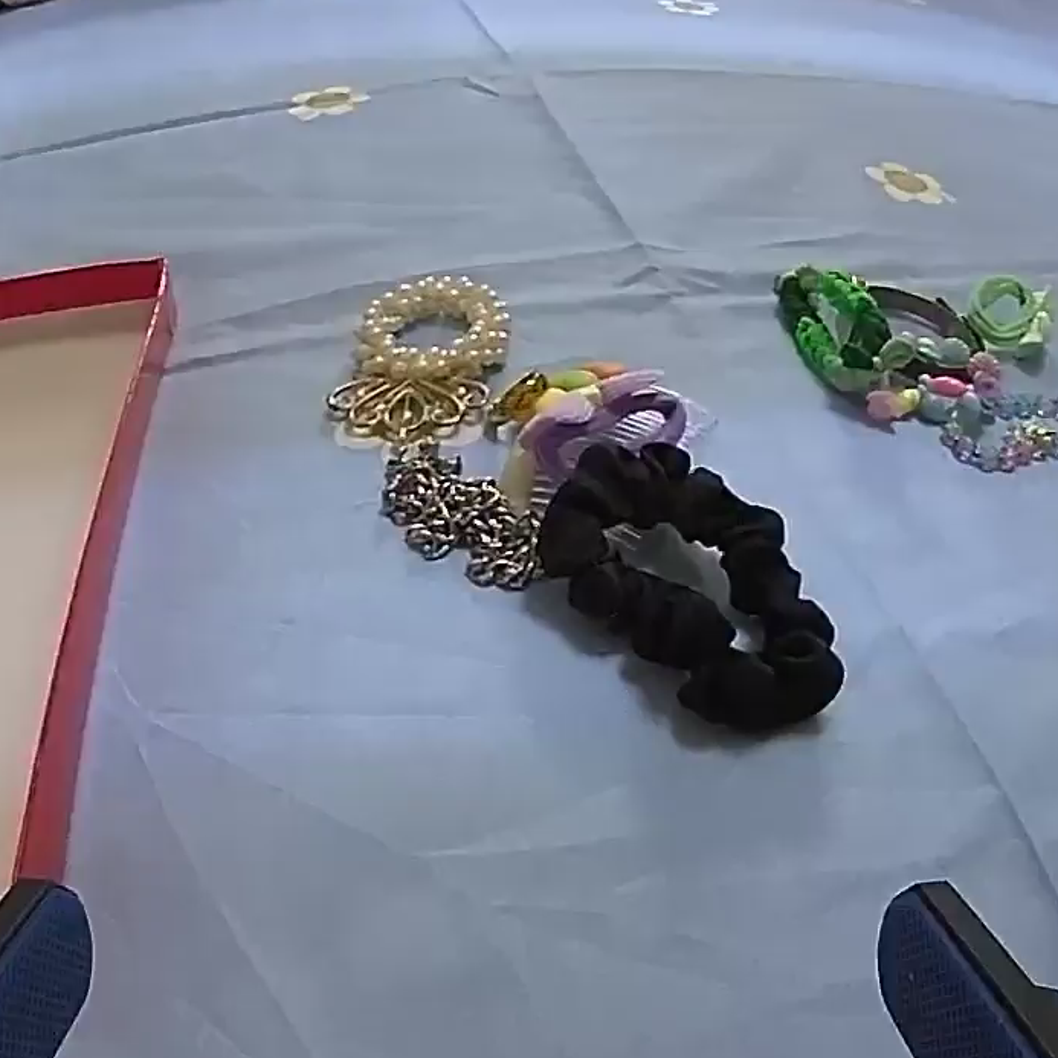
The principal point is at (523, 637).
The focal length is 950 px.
Using the camera axes x right, y down, z forward, what are the x, y, z coordinates of the black scrunchie in centimeters? (7.2, 1.4, 21.8)
